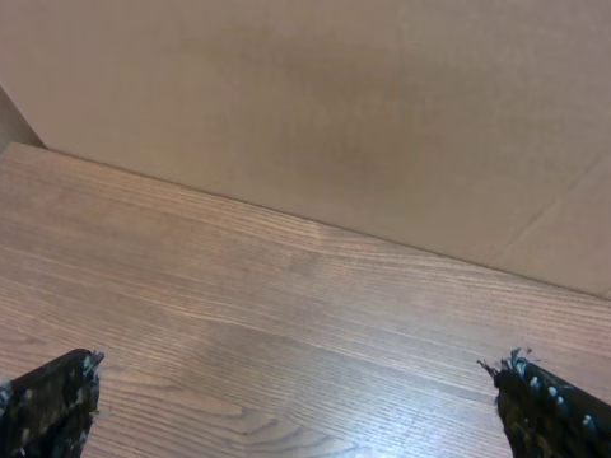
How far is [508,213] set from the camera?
449 mm

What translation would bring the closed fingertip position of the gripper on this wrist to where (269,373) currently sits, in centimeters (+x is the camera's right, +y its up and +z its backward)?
(-4.2, -13.6, -39.0)

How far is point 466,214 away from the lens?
47.2 centimetres

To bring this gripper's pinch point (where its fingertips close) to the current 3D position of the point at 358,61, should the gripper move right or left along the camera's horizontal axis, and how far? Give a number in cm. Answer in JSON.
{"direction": "right", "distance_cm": 4.5}

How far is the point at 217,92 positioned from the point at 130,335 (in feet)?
1.005

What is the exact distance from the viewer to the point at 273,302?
20.69 inches

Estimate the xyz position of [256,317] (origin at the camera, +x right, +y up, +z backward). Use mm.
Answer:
(-61, -110, -516)

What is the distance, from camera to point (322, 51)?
347 mm

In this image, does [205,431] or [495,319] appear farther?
[495,319]

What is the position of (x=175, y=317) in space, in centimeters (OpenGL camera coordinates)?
(-16.3, -11.0, -51.4)

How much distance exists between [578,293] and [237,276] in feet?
1.470

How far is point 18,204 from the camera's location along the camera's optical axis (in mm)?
586

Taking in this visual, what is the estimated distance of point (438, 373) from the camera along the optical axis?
0.489 m

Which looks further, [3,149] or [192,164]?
[3,149]

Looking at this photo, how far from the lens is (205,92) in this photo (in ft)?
1.411

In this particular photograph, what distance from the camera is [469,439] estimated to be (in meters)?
0.456

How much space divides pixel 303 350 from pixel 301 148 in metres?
0.239

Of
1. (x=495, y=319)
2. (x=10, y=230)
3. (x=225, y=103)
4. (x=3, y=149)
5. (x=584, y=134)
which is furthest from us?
(x=3, y=149)

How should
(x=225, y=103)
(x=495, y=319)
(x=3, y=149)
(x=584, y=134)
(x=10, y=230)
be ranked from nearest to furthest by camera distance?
(x=584, y=134)
(x=225, y=103)
(x=495, y=319)
(x=10, y=230)
(x=3, y=149)

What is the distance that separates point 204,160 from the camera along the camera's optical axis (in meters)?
0.539

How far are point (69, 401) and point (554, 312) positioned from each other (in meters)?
0.580

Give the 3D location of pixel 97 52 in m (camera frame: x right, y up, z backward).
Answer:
(-0.218, 0.185, -0.430)

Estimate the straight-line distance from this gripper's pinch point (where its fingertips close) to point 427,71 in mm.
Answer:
303

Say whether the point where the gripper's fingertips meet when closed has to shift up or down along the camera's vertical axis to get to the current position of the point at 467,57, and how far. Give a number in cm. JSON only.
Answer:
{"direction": "up", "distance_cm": 16.4}

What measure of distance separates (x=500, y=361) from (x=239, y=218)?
1.251ft

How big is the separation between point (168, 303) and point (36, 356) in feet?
0.531
